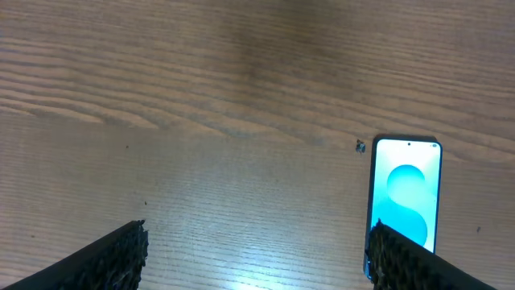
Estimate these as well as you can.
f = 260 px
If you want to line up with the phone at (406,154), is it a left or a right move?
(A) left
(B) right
(B)
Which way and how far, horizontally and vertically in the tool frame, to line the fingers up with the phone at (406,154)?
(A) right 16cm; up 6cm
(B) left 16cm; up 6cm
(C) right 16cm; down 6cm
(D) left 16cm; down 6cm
(C)
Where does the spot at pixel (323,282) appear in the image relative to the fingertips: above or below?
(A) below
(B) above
(A)
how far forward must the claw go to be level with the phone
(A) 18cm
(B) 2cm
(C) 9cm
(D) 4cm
(A)
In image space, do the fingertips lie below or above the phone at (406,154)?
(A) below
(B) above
(A)
